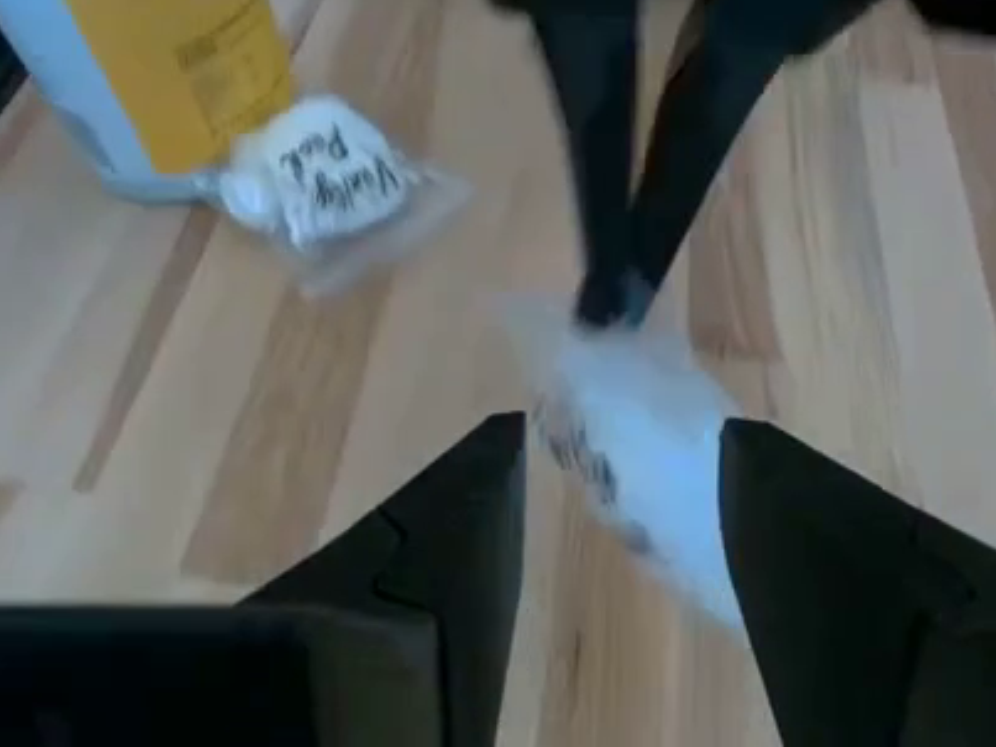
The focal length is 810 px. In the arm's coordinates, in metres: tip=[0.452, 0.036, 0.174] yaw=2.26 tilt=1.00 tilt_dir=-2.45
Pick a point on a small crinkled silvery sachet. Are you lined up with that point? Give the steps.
Small crinkled silvery sachet: at (317, 186)
Going straight down, the gripper lands at: (580, 708)
Gap right in the image ≈ -0.113 m
Gap up in the image ≈ 0.202 m
Image right, in the arm's axes = (cos(yaw), sin(yaw)) = (cos(2.26), sin(2.26)) = (-0.636, 0.772)
Image up, in the arm's axes = (-sin(yaw), cos(yaw)) = (-0.772, -0.636)
Move = gap right × image right + gap up × image up = -0.113 × (-0.636, 0.772) + 0.202 × (-0.772, -0.636) = (-0.084, -0.216) m
New position = tip + move = (0.452, 0.036) + (-0.084, -0.216) = (0.368, -0.180) m
Distance to move = √((-0.084)² + (-0.216)²) = 0.232 m
Lined up (within 0.02 m)? 0.232 ≥ 0.02, so no
